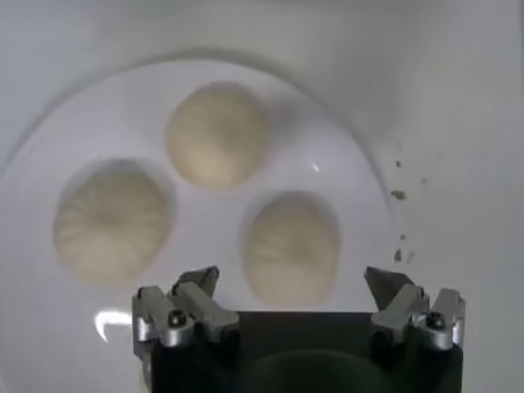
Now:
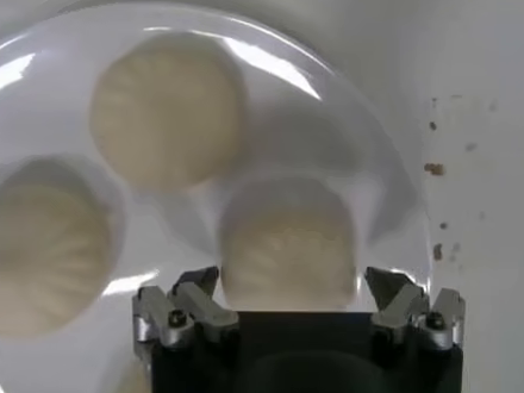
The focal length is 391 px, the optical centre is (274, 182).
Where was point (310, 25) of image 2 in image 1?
[317, 85]
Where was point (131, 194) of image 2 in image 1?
[181, 190]
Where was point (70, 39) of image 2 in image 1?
[157, 80]
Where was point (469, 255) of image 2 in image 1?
[420, 260]
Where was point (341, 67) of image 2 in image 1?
[336, 116]
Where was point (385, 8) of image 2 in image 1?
[370, 79]
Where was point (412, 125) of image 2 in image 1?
[384, 162]
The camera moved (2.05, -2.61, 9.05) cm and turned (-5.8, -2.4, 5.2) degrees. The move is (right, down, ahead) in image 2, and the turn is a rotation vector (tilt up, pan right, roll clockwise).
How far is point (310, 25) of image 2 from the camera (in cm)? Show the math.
Match in image 1: (317, 85)
Lens distortion: small
With the camera's turn undone = (317, 85) rotated by (5.8, 2.4, -5.2) degrees = (324, 37)
Disparity in x = 324 - 310 = 14 px
Pixels from centre = 324 - 274 = 50 px
Depth = (focal length * move right - pixels from centre * move ahead) / disparity = (391 * 2.05 - 50 * 9.05) / 14 = (801.55 - 452.5) / 14 = 349.05 / 14 = 24.9 cm
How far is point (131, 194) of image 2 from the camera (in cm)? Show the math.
Match in image 1: (181, 190)
Lens distortion: small
With the camera's turn undone = (181, 190) rotated by (5.8, 2.4, -5.2) degrees = (197, 158)
Disparity in x = 197 - 131 = 66 px
Pixels from centre = 197 - 274 = -77 px
Depth = (focal length * move right - pixels from centre * move ahead) / disparity = (391 * 2.05 - (-77) * 9.05) / 66 = (801.55 - (-696.85)) / 66 = 1498.4 / 66 = 22.7 cm
